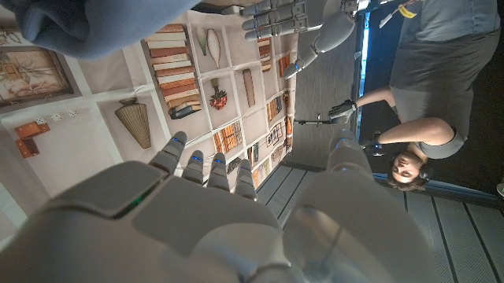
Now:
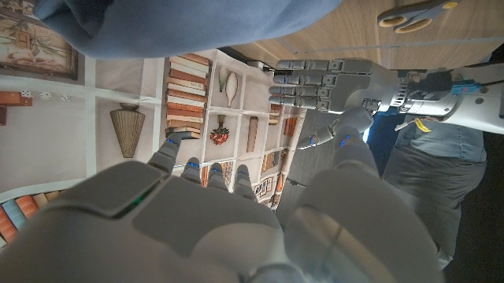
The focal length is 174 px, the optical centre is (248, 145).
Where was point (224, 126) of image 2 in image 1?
[220, 89]
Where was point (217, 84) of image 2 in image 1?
[199, 48]
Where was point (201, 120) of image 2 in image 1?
[196, 91]
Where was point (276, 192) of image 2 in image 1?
[288, 136]
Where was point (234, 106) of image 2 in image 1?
[223, 65]
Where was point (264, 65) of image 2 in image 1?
[240, 8]
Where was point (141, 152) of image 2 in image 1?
[156, 139]
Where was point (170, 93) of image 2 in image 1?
[159, 74]
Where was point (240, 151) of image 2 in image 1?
[243, 108]
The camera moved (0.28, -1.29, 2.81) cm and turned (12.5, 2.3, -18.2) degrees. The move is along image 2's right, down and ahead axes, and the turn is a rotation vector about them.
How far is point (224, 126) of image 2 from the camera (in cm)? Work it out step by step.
Match in image 1: (220, 89)
Lens distortion: small
Corrected for the turn = (220, 89) rotated by (-12.5, -2.3, 18.2) degrees = (227, 121)
Shift in y = 121 − 126 = -5 px, too small to triangulate
Estimated depth ≈ 72.3 cm
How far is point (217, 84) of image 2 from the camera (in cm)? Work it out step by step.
Match in image 1: (199, 48)
Lens distortion: small, but non-square pixels can throw off triangulation
Estimated depth ≈ 65.3 cm
